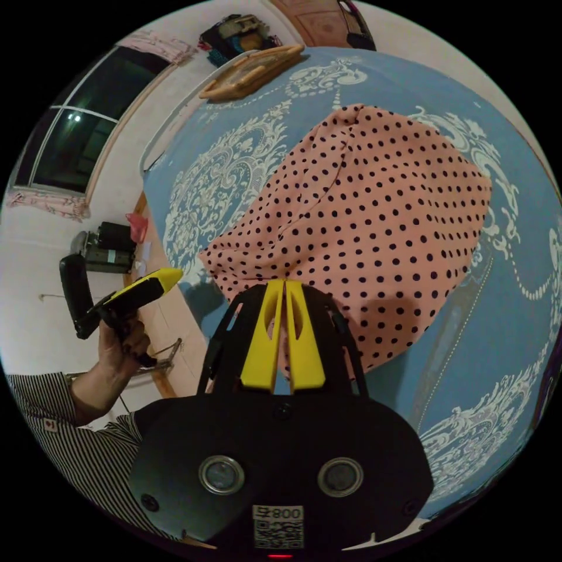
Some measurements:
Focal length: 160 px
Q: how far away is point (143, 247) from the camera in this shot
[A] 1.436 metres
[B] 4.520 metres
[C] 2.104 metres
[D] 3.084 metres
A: C
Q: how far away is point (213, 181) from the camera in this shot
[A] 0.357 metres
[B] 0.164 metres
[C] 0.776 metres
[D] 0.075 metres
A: A
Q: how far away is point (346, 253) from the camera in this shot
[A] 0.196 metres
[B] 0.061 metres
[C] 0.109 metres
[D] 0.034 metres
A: A
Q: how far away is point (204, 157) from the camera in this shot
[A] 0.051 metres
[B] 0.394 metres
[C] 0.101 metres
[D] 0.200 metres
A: B
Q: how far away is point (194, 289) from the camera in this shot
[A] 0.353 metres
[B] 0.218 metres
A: A
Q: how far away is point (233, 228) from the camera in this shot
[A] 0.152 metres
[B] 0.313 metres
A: B
